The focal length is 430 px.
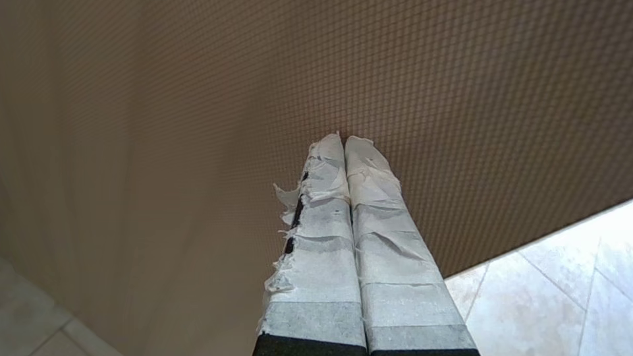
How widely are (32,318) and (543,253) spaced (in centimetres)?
129.5

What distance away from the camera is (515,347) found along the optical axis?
42.82 inches

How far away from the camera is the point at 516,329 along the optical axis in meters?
1.114

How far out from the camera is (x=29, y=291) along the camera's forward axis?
72.8cm

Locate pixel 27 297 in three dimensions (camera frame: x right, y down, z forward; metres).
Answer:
(-0.498, 0.206, 0.723)

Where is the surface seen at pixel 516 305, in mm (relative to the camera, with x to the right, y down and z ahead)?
(535, 341, 1153)

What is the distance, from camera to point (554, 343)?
3.749 ft

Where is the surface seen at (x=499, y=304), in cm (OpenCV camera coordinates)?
(48.1, 33.3, 113.1)

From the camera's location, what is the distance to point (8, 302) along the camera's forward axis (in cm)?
70.9

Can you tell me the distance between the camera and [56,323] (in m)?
0.724

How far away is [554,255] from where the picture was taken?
1.305 metres

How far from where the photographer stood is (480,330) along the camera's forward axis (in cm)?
106.9

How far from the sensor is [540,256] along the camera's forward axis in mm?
1276
